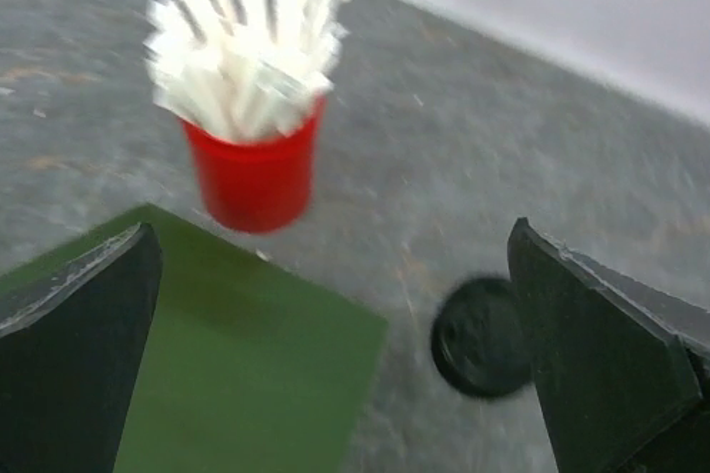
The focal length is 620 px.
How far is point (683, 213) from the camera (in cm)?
61.5
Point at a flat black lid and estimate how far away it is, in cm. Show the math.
Pixel: (480, 336)
Endpoints: (460, 284), (497, 398)
Span in the image = √((497 - 460)² + (398 - 284)²) = 120 px
Real span ≈ 9.0 cm
Depth = focal length × real span / span in the image = 620 × 9.0 / 120 = 46.5 cm
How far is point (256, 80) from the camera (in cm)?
39.0
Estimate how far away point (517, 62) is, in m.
0.69
